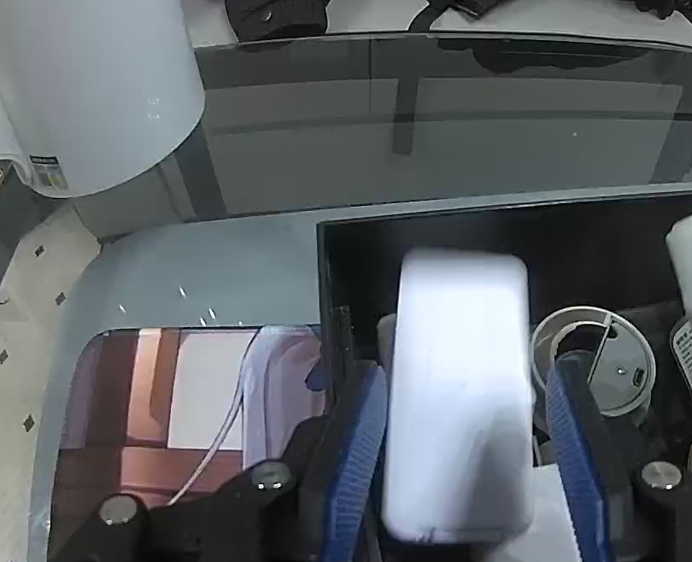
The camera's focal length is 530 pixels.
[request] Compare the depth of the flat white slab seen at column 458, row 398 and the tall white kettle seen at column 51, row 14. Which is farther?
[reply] The tall white kettle is deeper.
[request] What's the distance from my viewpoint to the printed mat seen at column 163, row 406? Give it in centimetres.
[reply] 20.1 centimetres or so.
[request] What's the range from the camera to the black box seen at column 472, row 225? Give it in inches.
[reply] The depth is 6.1 inches.
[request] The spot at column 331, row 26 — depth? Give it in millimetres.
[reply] I'd estimate 574 millimetres.
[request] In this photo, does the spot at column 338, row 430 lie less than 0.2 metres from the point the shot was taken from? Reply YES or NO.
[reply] YES.
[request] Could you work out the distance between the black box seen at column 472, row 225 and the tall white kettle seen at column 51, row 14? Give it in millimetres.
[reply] About 233 millimetres, straight-line.
